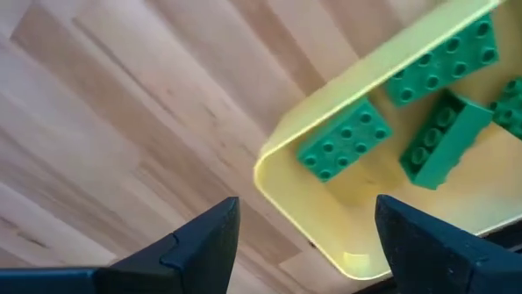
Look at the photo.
### I need to know whether the bright green block at pixel x=468, y=52 is less than 6cm from the hand's fingertips.
No

### The yellow bin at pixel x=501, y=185: nearer than 10cm to the end effector's fingertips?
No

